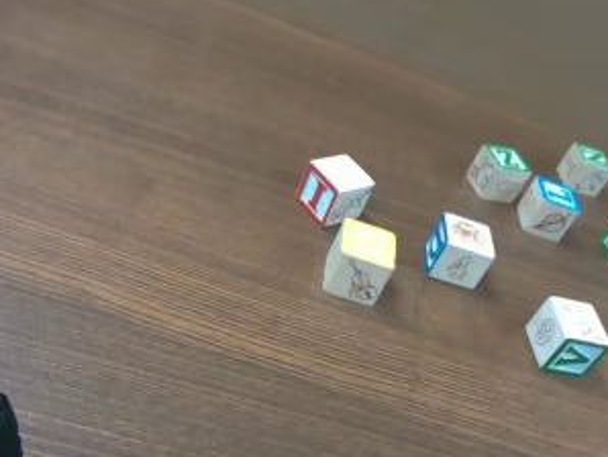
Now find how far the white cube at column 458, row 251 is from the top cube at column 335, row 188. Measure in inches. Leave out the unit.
3.1

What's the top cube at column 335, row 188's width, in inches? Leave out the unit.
1.6

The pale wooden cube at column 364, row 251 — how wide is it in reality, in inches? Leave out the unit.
1.4

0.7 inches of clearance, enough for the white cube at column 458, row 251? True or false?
False

